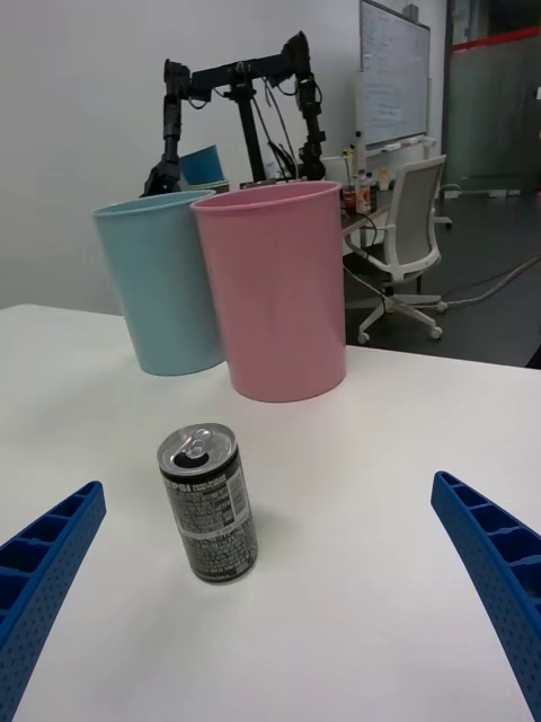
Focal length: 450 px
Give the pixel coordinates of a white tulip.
no white tulip visible
Give a pixel on a can, and its distance along the optical axis in m.
210,501, 0.27 m
